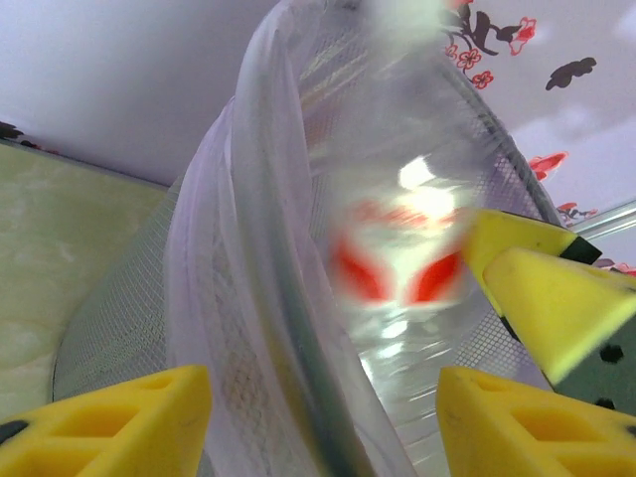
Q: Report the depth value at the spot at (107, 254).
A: The depth is 32.9 centimetres.
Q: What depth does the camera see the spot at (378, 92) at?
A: The depth is 23.2 centimetres.
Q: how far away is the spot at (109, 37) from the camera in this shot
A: The camera is 26.3 centimetres from the spot at (109, 37).
